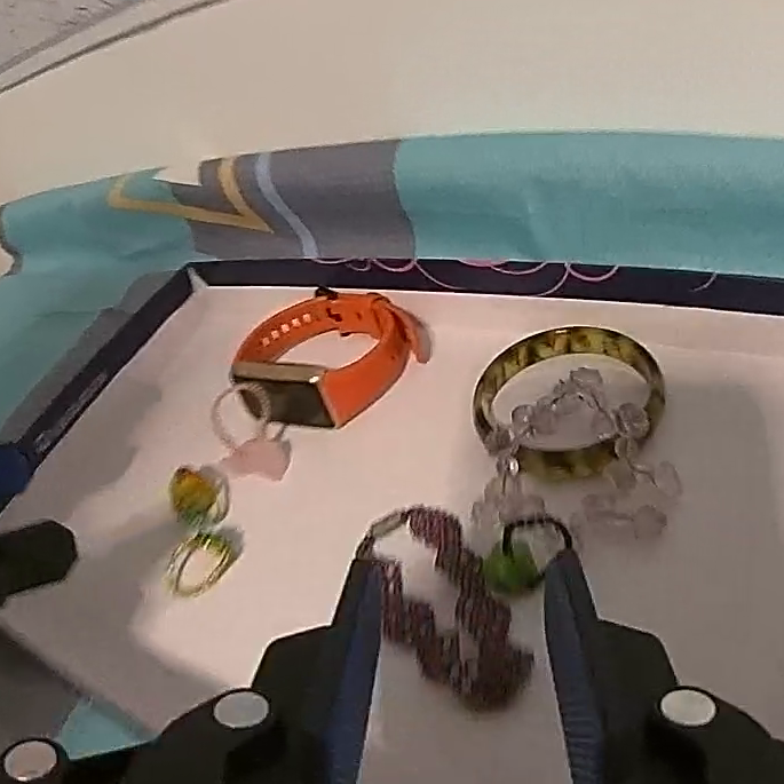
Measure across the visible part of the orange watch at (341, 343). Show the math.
Real size ~ 6.0 cm
Edges: (269, 403), (392, 302)
Size in pixels = sqrt((392 - 269)**2 + (403 - 302)**2) = 159 px
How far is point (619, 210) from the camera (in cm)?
27.8
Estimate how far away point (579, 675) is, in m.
0.09
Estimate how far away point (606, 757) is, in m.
0.07
